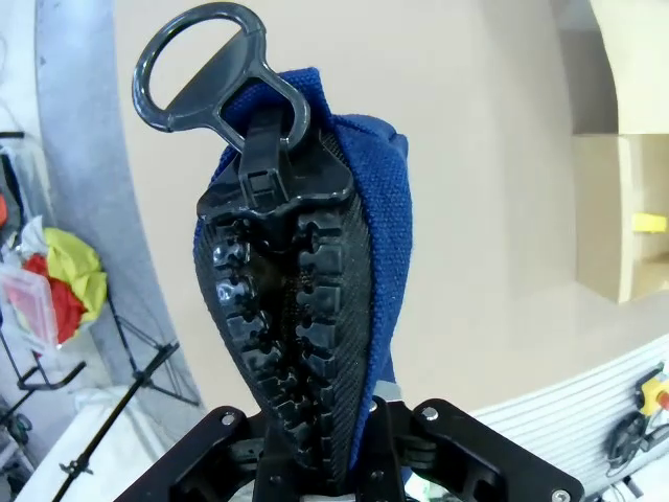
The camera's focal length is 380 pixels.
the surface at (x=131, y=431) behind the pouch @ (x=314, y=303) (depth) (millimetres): 1238
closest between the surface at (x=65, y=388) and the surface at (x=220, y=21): surface at (x=220, y=21)
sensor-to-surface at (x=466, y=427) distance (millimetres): 93
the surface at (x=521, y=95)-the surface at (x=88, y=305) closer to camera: surface at (x=521, y=95)
